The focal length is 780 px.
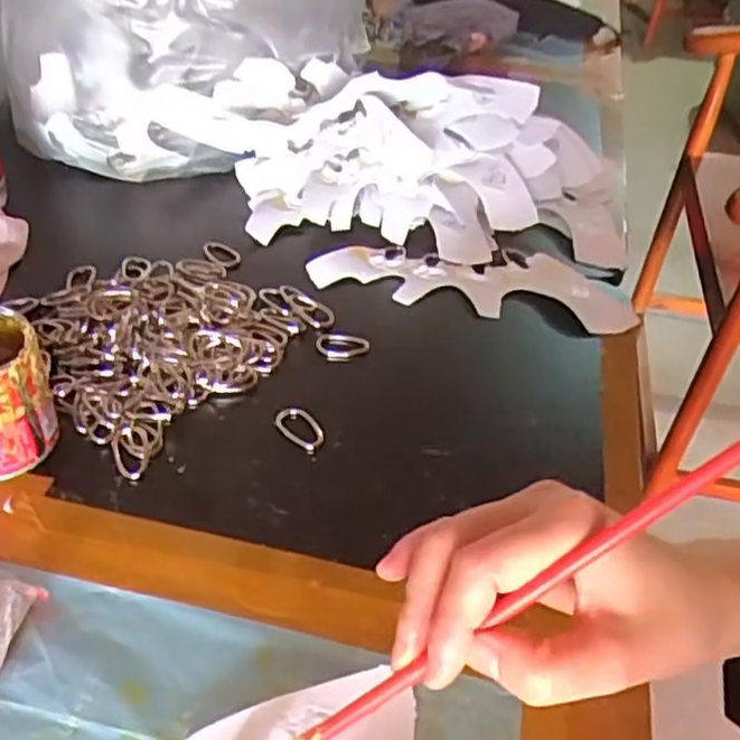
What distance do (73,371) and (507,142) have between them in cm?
38.4

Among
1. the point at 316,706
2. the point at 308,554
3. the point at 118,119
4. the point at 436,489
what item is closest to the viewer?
the point at 316,706

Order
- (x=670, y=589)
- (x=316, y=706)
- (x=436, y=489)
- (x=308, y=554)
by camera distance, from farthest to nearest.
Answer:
(x=436, y=489) > (x=308, y=554) > (x=316, y=706) > (x=670, y=589)

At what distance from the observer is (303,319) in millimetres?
521

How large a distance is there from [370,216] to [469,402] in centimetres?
19.9

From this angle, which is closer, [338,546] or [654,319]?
[338,546]

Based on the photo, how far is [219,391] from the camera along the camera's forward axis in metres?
0.465

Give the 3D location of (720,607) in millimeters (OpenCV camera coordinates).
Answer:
(125, 85, 281)

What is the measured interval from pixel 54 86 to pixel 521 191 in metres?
0.381

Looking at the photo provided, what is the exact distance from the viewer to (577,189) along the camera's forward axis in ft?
2.180

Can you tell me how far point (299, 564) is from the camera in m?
0.381

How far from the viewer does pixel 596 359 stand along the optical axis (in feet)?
1.702

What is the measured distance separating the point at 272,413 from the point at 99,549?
4.97 inches

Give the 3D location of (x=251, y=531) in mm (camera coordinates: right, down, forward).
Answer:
(-61, 84, 399)

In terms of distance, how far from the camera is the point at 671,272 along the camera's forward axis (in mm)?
1856

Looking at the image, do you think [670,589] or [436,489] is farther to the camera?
[436,489]

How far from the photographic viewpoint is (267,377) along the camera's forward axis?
482mm

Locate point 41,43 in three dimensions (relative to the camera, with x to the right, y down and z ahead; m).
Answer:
(-0.252, -0.251, 0.597)

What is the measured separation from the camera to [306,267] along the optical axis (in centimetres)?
55.4

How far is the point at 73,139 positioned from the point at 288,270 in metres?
0.217

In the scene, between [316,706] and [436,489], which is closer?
[316,706]

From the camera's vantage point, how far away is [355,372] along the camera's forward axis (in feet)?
1.633

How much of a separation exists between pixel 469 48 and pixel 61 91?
485mm
